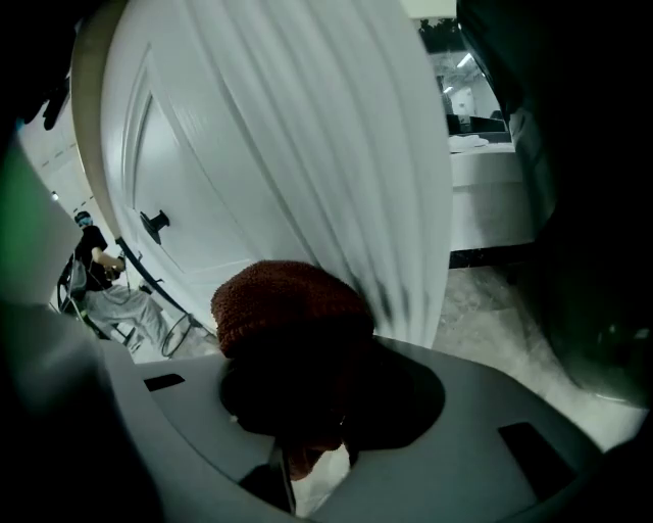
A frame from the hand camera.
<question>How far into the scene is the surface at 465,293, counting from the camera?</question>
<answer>Approximately 18.4 in</answer>
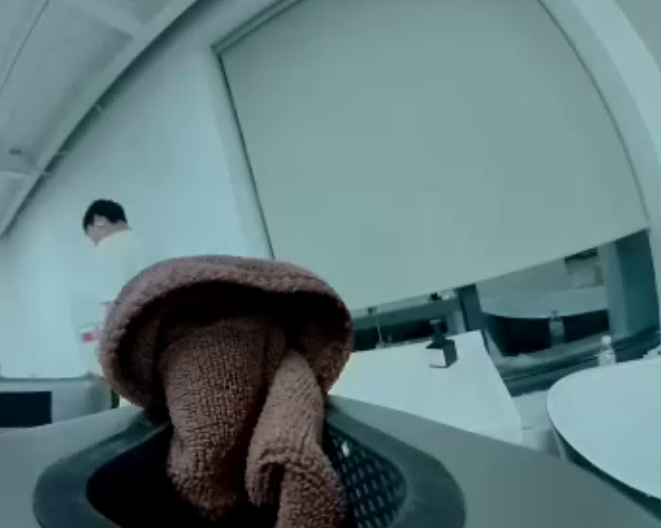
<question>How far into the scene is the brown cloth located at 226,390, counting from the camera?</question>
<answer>Approximately 2.8 in</answer>
